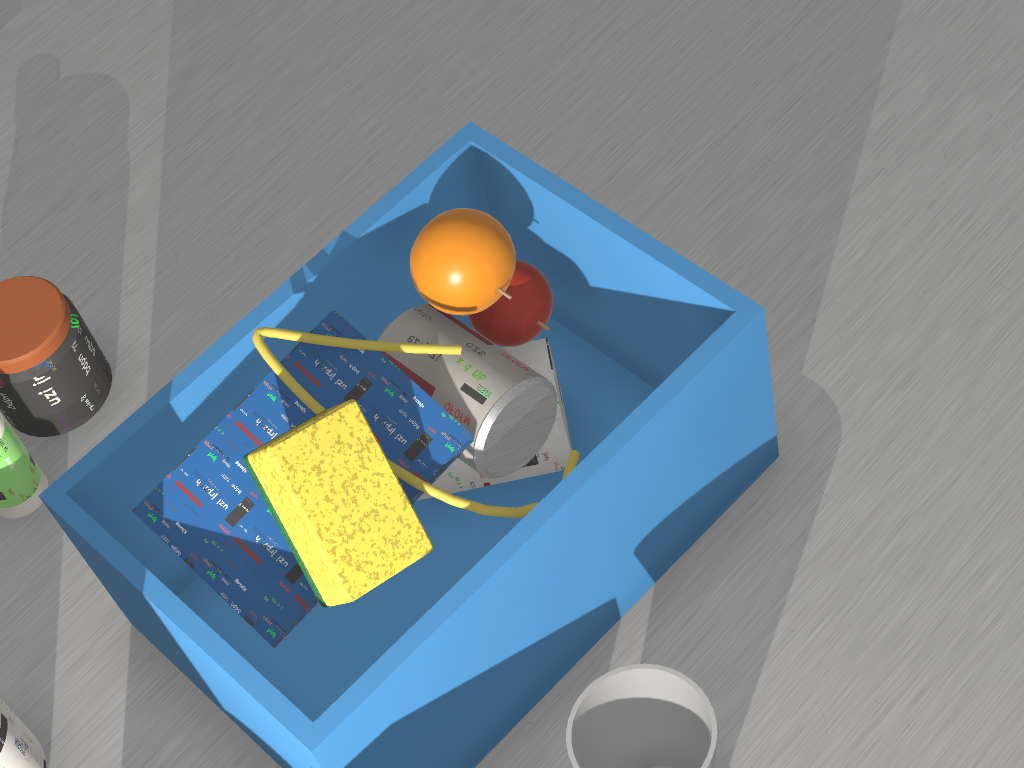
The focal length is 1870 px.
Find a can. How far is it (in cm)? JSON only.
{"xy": [477, 389], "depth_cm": 116.7}
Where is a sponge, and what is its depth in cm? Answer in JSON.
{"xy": [338, 504], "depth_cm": 108.5}
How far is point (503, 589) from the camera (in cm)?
108.3
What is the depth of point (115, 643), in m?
1.280
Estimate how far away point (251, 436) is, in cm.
115.4
